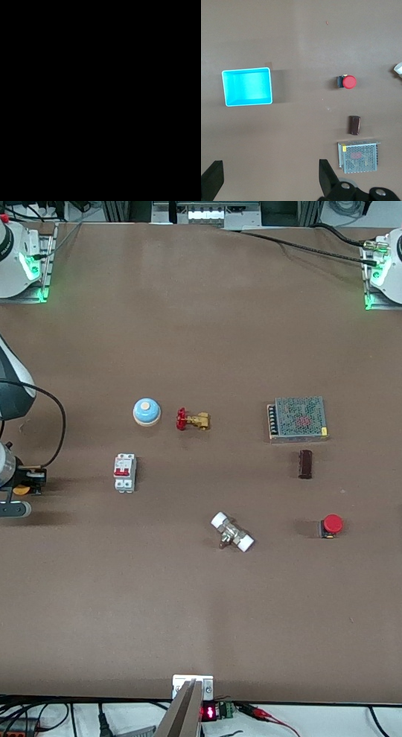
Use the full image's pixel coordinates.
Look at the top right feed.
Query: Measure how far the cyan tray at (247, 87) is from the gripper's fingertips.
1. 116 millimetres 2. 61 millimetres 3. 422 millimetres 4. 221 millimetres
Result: 3
